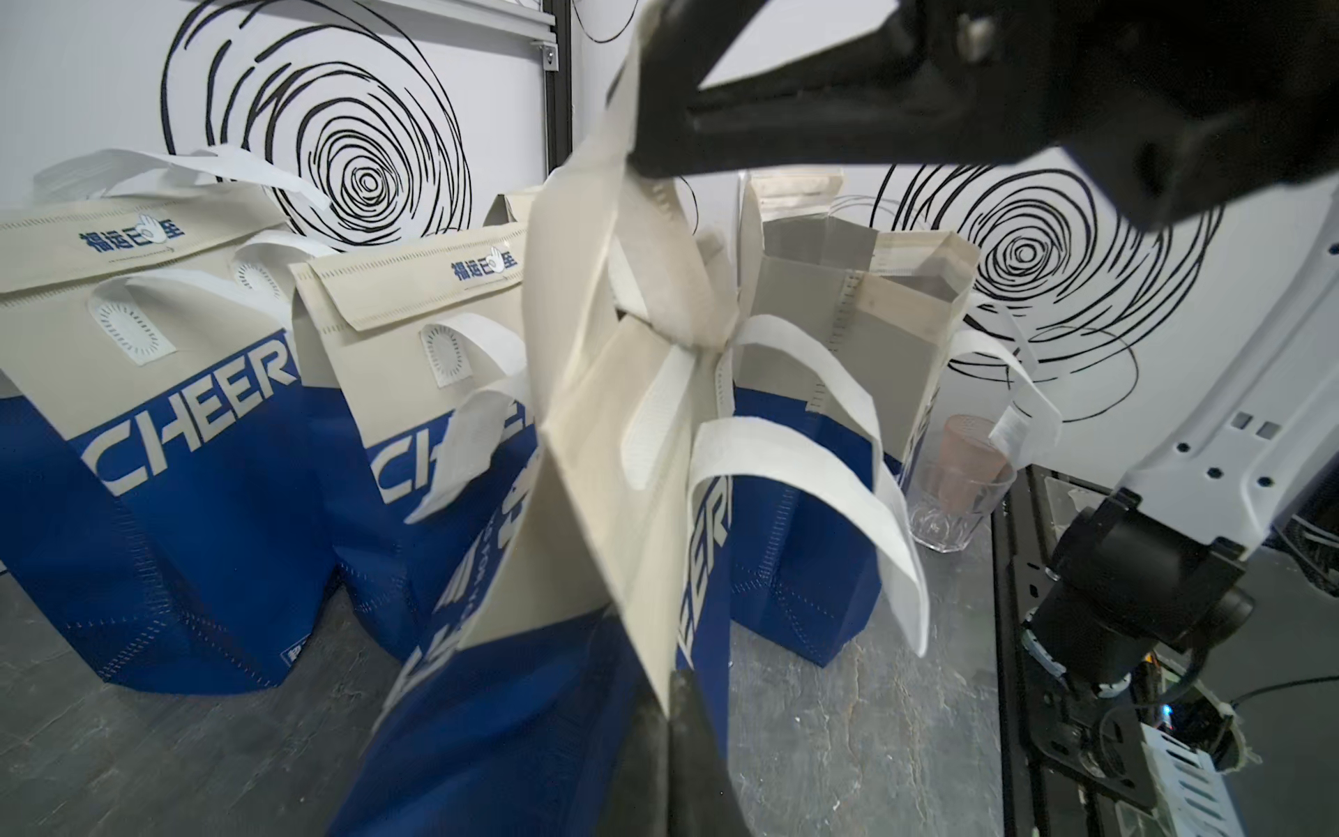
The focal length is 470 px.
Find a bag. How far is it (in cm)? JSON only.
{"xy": [169, 553], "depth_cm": 25.5}
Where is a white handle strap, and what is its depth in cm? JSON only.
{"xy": [467, 326], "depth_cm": 24.7}
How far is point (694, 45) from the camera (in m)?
0.082
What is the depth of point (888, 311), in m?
0.250
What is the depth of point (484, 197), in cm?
70.5
